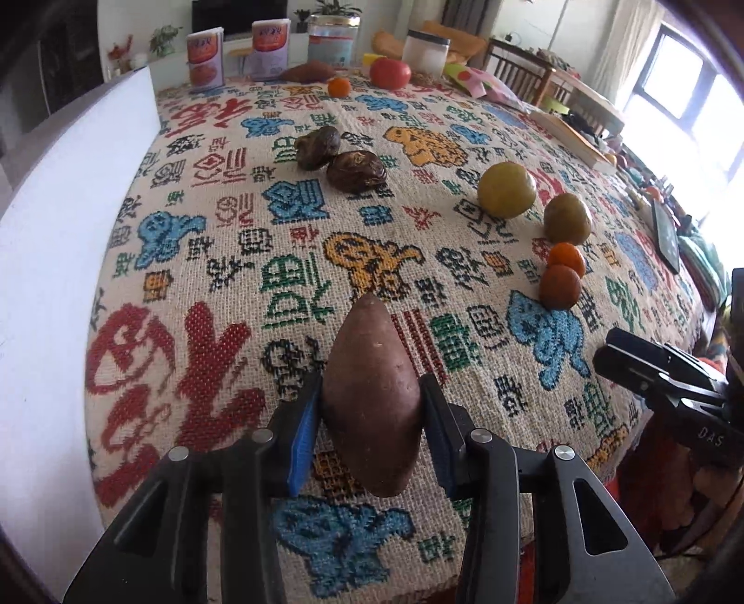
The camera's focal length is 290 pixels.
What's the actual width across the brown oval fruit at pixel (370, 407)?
37 mm.
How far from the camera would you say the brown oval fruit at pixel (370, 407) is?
92 mm.
